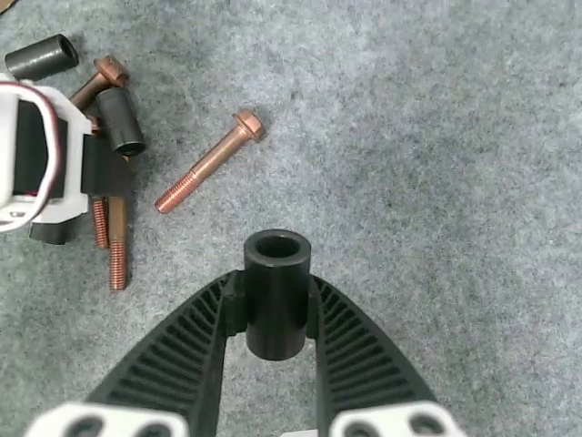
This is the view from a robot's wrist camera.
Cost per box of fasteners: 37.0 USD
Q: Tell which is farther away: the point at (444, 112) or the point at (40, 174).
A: The point at (444, 112)
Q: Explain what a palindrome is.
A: A palindrome is a word or phrase that reads the same forwards and backwards.
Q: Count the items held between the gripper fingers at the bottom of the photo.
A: There is one item held between the fingers.
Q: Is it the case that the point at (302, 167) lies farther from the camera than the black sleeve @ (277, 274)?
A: Yes
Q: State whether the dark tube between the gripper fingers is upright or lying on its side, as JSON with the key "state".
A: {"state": "upright"}
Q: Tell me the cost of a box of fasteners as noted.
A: 37.0 USD per box
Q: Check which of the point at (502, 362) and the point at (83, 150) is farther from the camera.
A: The point at (502, 362)
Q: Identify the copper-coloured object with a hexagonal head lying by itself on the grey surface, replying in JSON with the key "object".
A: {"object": "bolt"}
